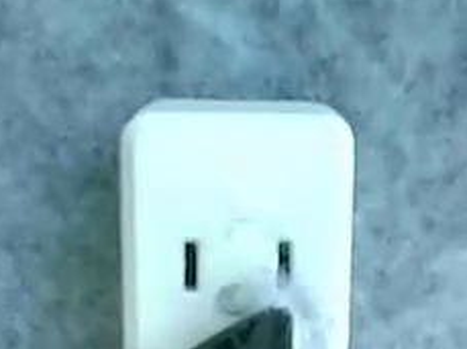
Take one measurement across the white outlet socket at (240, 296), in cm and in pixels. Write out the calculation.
Real size ≈ 3.1 cm
Edge pixels: (121, 296), (349, 296)
Size in the image = 349 - 121 = 228 px
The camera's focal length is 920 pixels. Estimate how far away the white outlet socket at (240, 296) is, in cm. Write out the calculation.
Depth = focal length × real size / size in the image = 920 × 3.1 / 228 = 12.5 cm
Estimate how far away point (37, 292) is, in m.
0.134
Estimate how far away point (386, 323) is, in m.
0.139
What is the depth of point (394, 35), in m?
0.133
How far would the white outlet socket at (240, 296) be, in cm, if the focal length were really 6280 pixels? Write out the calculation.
Depth = focal length × real size / size in the image = 6280 × 3.1 / 228 = 85.4 cm
